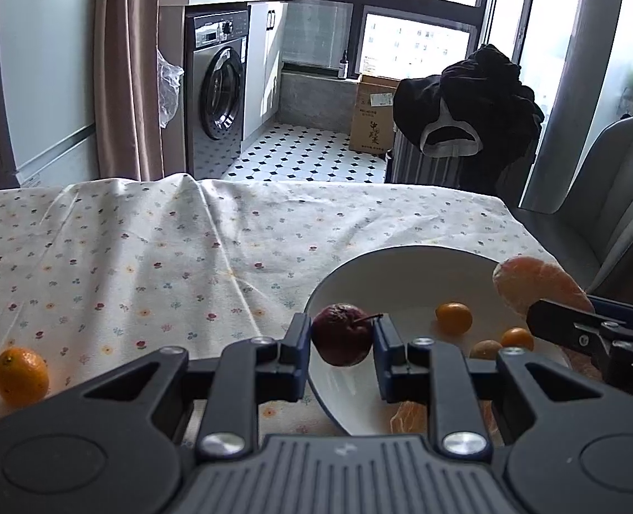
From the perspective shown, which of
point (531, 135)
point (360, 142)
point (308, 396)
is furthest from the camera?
point (360, 142)

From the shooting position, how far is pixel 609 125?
0.922m

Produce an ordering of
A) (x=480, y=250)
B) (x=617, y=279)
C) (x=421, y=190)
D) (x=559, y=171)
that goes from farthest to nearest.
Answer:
(x=559, y=171) > (x=617, y=279) > (x=421, y=190) > (x=480, y=250)

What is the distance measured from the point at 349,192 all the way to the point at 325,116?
2341mm

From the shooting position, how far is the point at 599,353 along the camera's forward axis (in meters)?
0.128

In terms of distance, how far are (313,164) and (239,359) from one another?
2.222 meters

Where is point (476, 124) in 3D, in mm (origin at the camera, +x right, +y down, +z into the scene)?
(445, -367, 1051)

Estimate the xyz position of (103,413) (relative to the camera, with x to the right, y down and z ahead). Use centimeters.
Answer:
(-4.0, 3.0, 6.5)

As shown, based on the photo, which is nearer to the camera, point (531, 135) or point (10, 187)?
point (10, 187)

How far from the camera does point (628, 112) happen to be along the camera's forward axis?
0.931m

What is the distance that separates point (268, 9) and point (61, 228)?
211.7 centimetres

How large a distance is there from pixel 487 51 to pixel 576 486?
1.265 m

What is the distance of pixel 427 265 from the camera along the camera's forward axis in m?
0.322

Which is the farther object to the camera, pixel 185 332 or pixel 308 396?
pixel 185 332

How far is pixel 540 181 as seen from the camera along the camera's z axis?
1.167 m

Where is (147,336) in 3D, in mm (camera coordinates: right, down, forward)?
(-121, 58, 274)

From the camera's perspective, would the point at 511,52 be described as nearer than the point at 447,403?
No

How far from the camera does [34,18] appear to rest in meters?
0.647

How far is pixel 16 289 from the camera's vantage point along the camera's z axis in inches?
11.19

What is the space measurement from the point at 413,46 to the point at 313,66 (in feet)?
2.277

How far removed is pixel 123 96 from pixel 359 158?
158.4 cm

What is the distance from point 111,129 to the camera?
1.045 meters

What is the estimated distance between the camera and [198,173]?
1.738 metres
